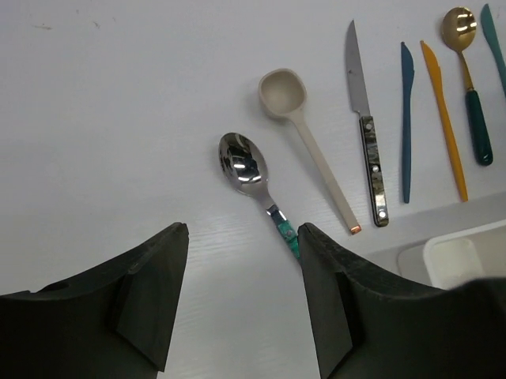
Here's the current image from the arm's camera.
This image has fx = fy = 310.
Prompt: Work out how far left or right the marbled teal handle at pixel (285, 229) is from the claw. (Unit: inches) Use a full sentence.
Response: Seen from the wrist camera, the marbled teal handle at pixel (285, 229) is offset from the fingertips by 1.4 inches right.

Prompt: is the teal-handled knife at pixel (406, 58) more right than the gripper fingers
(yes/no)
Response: yes

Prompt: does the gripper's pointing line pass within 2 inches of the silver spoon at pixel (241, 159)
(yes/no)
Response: no

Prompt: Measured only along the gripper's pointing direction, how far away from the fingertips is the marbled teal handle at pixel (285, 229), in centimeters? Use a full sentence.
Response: Along where the gripper points, the separation between its tips and the marbled teal handle at pixel (285, 229) is 7.6 centimeters.

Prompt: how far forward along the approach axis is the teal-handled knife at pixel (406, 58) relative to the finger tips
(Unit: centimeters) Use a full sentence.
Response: Measured along the approach axis, the fingertips are short of the teal-handled knife at pixel (406, 58) by 25.5 centimeters.

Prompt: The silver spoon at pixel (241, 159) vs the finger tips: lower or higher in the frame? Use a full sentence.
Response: The silver spoon at pixel (241, 159) is higher in the frame.

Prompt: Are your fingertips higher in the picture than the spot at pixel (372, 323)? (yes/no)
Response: Yes.

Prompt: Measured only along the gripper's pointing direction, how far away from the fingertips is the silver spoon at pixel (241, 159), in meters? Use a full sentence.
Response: Along where the gripper points, the separation between its tips and the silver spoon at pixel (241, 159) is 0.124 meters.

